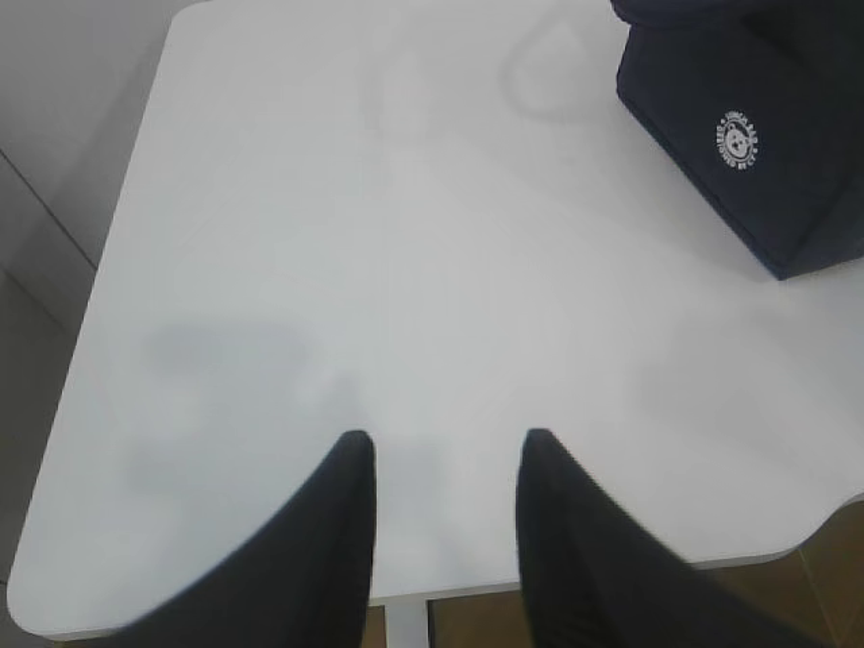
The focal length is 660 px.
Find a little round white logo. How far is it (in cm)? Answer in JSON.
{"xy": [737, 141], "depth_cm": 40.0}
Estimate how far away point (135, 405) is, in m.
0.416
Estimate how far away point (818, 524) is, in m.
0.325
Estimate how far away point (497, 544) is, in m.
0.338
